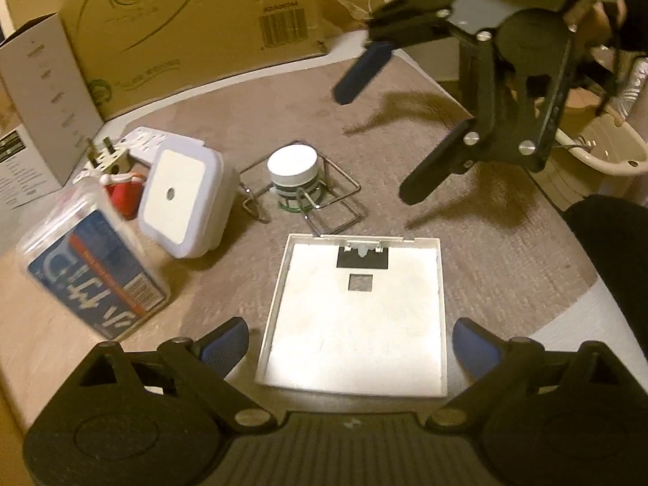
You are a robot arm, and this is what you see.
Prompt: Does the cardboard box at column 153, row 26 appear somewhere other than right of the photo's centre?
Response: yes

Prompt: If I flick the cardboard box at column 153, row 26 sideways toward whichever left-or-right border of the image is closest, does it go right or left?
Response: left

